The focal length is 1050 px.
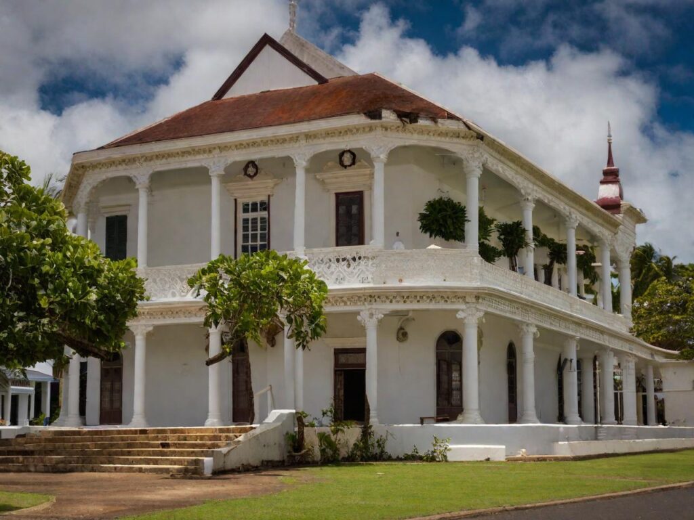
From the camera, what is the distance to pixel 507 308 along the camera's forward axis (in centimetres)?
2450

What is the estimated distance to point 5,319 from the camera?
13.3 meters

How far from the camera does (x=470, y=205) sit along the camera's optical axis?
23.9 m

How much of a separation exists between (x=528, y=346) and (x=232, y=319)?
8.46 meters

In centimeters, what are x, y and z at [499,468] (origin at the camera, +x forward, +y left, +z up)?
(1909, -277, -379)

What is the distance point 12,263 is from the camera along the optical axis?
13.5 meters

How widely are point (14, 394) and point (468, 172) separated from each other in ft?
100.0

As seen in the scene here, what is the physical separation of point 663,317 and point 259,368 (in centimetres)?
1704

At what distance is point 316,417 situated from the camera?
974 inches

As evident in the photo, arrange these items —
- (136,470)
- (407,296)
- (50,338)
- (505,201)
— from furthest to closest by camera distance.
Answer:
(505,201) > (407,296) > (136,470) > (50,338)

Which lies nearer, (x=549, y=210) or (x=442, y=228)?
(x=442, y=228)

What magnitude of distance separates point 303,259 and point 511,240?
21.0ft

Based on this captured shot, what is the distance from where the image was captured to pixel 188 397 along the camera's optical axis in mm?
26438

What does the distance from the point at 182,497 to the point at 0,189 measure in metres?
4.95

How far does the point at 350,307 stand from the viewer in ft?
75.6

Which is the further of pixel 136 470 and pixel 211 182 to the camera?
pixel 211 182

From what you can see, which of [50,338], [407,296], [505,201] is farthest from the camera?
[505,201]

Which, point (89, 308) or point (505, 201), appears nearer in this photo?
point (89, 308)

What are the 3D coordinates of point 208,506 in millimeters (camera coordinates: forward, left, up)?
(12828, 1693, -3009)

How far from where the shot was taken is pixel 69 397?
26.1 meters

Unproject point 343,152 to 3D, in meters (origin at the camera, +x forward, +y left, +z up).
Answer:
(24.67, 0.09, 2.54)

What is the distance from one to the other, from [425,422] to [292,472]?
666 cm

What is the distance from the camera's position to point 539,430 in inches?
907
